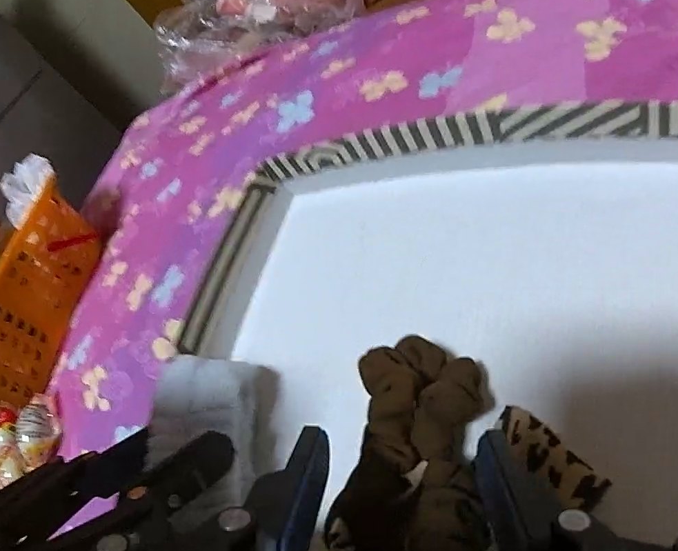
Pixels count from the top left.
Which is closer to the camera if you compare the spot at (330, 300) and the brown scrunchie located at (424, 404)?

the brown scrunchie located at (424, 404)

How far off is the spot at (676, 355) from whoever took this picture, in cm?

11.2 centimetres

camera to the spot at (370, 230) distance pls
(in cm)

22.4 centimetres

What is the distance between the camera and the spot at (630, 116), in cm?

14.4 centimetres

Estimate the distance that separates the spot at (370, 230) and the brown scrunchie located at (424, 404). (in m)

0.114 metres

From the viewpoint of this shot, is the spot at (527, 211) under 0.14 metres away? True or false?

false

